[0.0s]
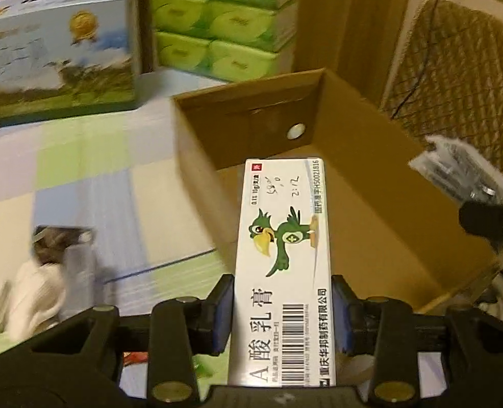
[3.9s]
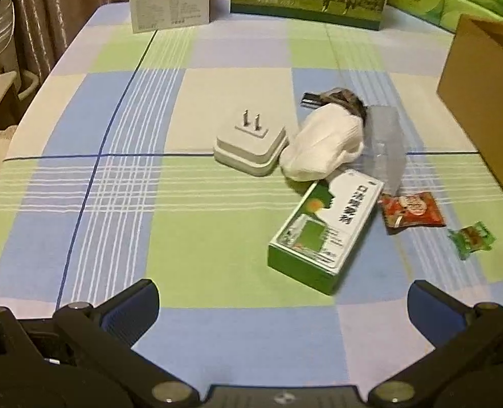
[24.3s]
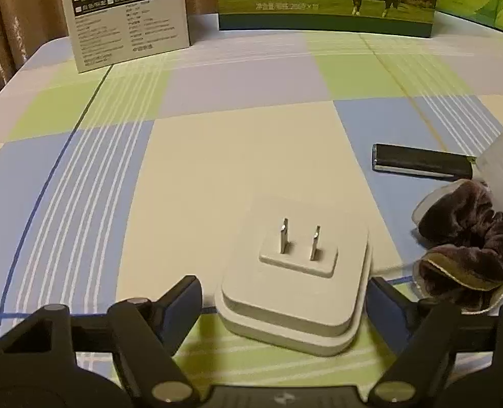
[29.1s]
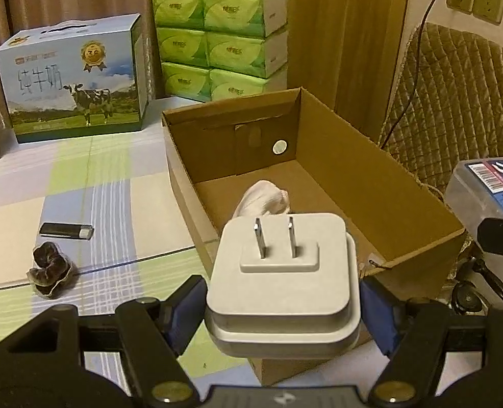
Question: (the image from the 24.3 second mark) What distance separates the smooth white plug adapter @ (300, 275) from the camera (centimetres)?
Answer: 15.1 centimetres from the camera.

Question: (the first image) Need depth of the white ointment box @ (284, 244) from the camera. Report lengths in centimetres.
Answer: The camera is 15.3 centimetres from the white ointment box @ (284, 244).

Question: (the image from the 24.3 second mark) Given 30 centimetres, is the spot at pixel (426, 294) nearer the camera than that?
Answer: Yes

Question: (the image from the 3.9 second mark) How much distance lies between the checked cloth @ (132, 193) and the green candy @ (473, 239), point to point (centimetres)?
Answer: Approximately 32.2 centimetres.

